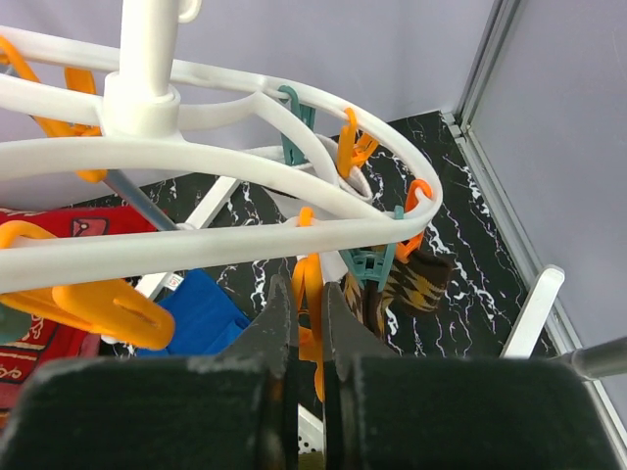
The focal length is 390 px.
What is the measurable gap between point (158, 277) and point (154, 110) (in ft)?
1.747

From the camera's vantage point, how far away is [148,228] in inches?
24.74

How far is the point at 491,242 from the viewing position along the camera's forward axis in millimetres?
596

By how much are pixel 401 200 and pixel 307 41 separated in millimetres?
282

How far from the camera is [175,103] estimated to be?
0.127 meters

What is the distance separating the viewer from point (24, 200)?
2.130 feet

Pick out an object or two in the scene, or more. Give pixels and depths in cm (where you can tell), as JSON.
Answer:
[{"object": "orange peg", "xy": [309, 277], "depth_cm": 12.6}, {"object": "hanger", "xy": [142, 103]}]

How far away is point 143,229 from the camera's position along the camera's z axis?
62.5cm

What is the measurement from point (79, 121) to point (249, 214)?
1.715ft

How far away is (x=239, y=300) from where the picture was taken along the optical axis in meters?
0.597

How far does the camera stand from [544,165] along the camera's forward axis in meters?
0.539

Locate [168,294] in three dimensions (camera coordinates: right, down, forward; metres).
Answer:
(-0.235, 0.087, 0.605)

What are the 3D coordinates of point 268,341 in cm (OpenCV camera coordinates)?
(-1.1, 2.3, 8.6)

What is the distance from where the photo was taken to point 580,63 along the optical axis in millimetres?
431

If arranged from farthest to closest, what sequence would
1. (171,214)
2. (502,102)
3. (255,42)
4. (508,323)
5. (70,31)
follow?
(171,214)
(502,102)
(508,323)
(255,42)
(70,31)

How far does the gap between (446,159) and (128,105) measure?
62.1 cm

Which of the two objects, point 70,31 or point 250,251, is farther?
point 70,31

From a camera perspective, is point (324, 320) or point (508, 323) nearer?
point (324, 320)
